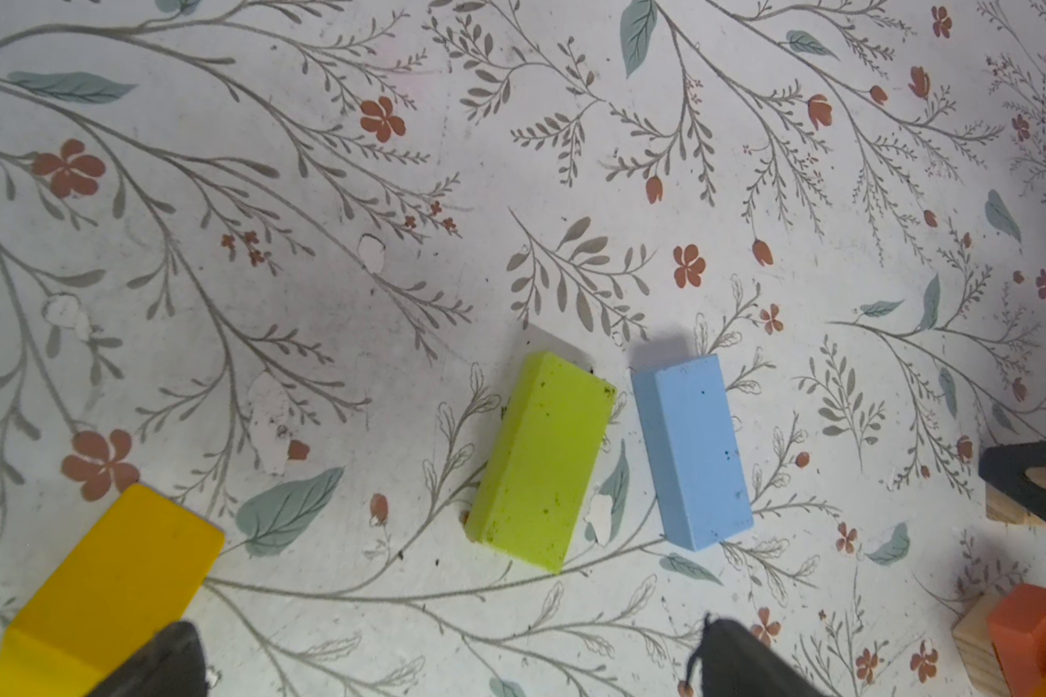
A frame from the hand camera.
Which way should the wrist shift in the image, left or right, to go from hovering above the yellow block at x=110, y=593 to hovering above the light blue block at x=691, y=452? Answer: Right.
Would moving the light blue block at x=691, y=452 leftward in the camera view bring it horizontally closer to the yellow block at x=110, y=593? Answer: Yes.
With y pointing up, when moving the mouse from the light blue block at x=691, y=452 to the yellow block at x=110, y=593, is the vertical offset negative or positive? Answer: Negative.
Reading the picture upward from its lower edge, which comes last, the yellow block at x=110, y=593 or the green block at x=540, y=460? Answer: The green block.
Consider two claims. First: the light blue block at x=691, y=452 is farther from the lens than the yellow block at x=110, y=593. Second: the yellow block at x=110, y=593 is farther from the lens than the light blue block at x=691, y=452. Which one is correct, the second claim or the first claim? Answer: The first claim.
